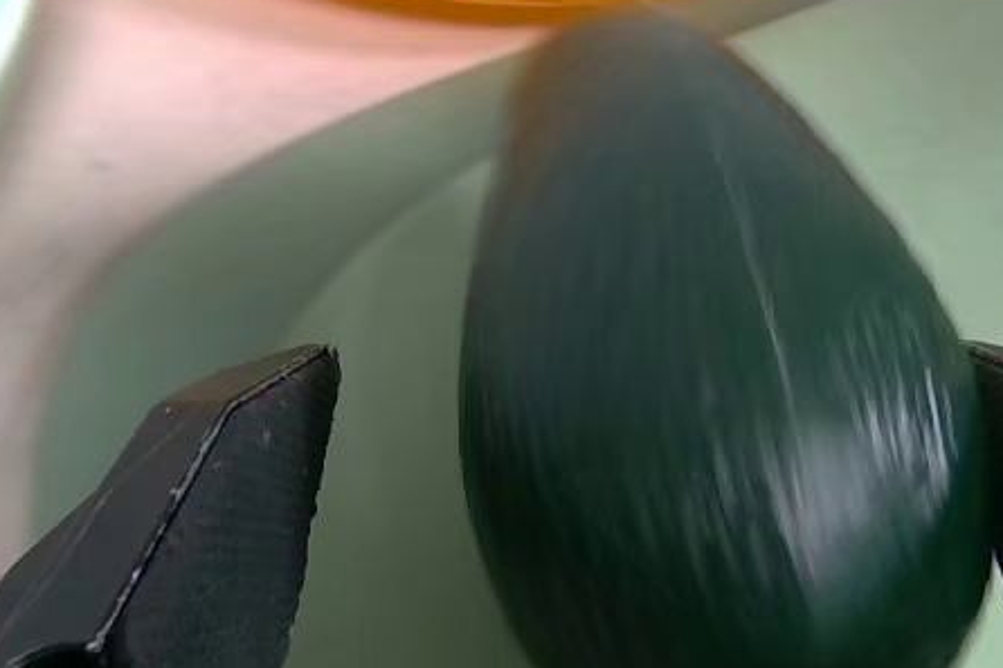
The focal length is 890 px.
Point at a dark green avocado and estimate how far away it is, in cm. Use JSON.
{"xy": [709, 453], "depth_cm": 7.4}
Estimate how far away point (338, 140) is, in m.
0.159
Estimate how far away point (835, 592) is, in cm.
7.1
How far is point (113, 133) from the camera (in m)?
0.149
